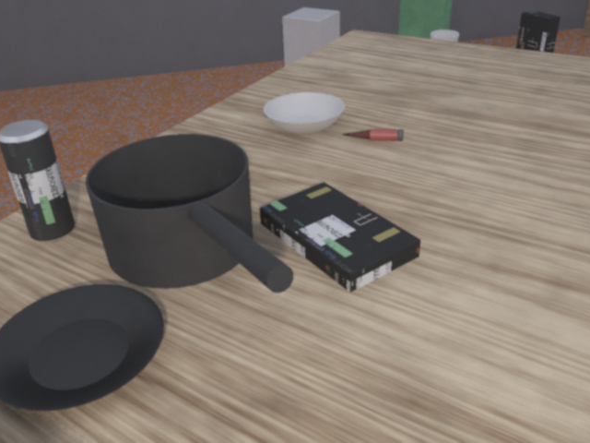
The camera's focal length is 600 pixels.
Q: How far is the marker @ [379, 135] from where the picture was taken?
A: 861 millimetres
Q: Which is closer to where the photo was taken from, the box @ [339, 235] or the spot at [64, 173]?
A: the box @ [339, 235]
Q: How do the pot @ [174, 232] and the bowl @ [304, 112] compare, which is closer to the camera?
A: the pot
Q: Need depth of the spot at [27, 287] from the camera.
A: 614 millimetres
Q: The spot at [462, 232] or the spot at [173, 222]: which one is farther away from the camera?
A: the spot at [462, 232]
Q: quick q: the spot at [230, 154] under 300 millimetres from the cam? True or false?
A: false
